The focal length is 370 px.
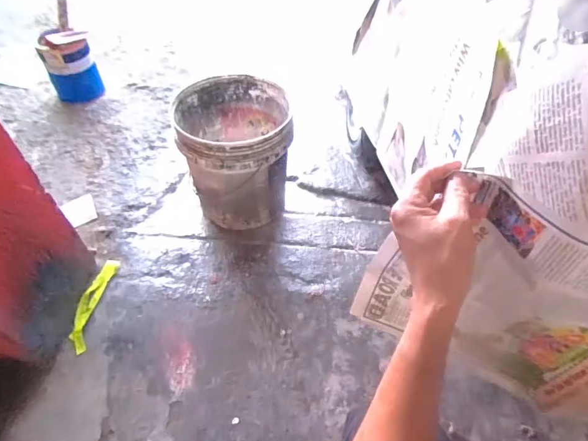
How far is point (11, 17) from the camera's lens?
153.0 centimetres

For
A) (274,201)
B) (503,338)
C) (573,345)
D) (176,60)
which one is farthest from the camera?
(176,60)

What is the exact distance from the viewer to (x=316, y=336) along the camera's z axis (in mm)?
841

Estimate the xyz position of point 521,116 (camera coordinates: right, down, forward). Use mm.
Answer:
(193, -89, 315)

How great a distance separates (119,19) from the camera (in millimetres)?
1612

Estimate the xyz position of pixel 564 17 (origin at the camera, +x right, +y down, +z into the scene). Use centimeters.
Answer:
(19.8, -14.8, 27.1)

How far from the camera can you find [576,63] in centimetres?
26.5

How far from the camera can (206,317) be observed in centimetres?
85.0

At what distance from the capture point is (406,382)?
0.33 meters

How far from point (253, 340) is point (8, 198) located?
523 millimetres

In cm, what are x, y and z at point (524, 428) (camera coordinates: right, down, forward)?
(44.8, 40.5, 72.6)

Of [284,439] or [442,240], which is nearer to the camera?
[442,240]

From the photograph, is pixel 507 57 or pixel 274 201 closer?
pixel 507 57

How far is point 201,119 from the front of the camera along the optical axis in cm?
100.0

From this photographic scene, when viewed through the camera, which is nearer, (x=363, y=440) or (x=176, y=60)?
(x=363, y=440)

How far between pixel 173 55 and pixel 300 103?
570mm

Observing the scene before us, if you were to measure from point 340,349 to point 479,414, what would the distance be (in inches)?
11.90

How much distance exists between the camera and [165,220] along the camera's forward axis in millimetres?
1046

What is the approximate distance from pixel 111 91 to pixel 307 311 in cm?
107.6

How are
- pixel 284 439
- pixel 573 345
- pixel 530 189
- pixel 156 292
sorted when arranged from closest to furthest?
pixel 530 189 < pixel 573 345 < pixel 284 439 < pixel 156 292

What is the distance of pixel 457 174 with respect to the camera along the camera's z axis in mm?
365

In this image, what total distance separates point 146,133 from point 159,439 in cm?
90.3

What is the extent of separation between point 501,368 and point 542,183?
30.3 cm
